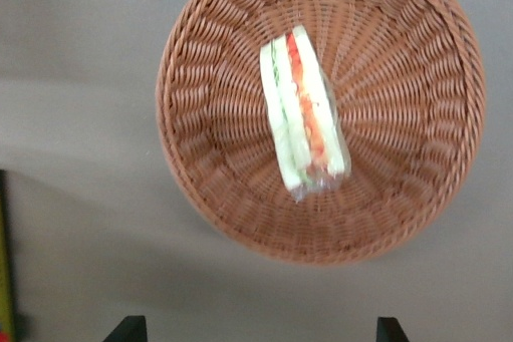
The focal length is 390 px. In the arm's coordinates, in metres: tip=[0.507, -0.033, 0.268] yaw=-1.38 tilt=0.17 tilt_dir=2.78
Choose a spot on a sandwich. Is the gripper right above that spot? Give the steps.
Sandwich: pixel (303, 116)
Spot straight below the gripper: (303, 169)
Gap right in the image ≈ 0.007 m
Gap up in the image ≈ 0.067 m
Image right, in the arm's axes = (cos(yaw), sin(yaw)) = (cos(-1.38), sin(-1.38)) = (0.190, -0.982)
Image up, in the arm's axes = (-sin(yaw), cos(yaw)) = (0.982, 0.190)
Move = gap right × image right + gap up × image up = 0.007 × (0.190, -0.982) + 0.067 × (0.982, 0.190) = (0.067, 0.006) m
Goal = tip + move = (0.507, -0.033) + (0.067, 0.006) = (0.574, -0.027) m
Length of the move = √(0.067² + 0.006²) = 0.067 m
Lined up (within 0.02 m)? 0.067 ≥ 0.02, so no
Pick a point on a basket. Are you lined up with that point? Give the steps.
Basket: pixel (412, 151)
Spot straight below the gripper: (303, 169)
Gap right in the image ≈ 0.110 m
Gap up in the image ≈ 0.023 m
Image right, in the arm's axes = (cos(yaw), sin(yaw)) = (cos(-1.38), sin(-1.38)) = (0.190, -0.982)
Image up, in the arm's axes = (-sin(yaw), cos(yaw)) = (0.982, 0.190)
Move = gap right × image right + gap up × image up = 0.110 × (0.190, -0.982) + 0.023 × (0.982, 0.190) = (0.043, -0.104) m
Goal = tip + move = (0.507, -0.033) + (0.043, -0.104) = (0.550, -0.137) m
Length of the move = √(0.043² + (-0.104)²) = 0.113 m
Lined up (within 0.02 m)? 0.113 ≥ 0.02, so no
